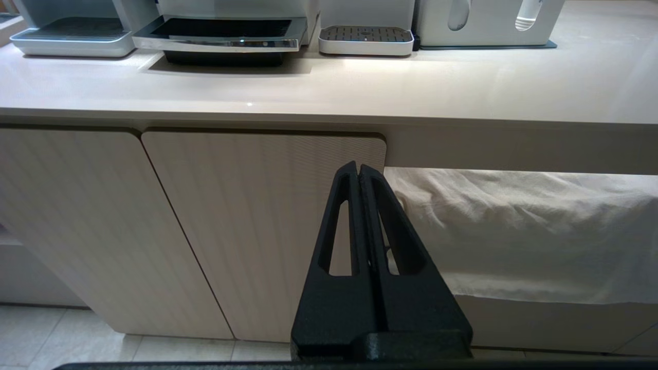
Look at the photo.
Need depth of the surface at (445, 219) from the camera. Give it in inches. Just the number.
32

From this vantage point, how far off is the surface at (88, 224)? Give it in inches. Just the number.
28

From this vantage point, how far off is the surface at (184, 114)? Give it in inches. Just the number.
20

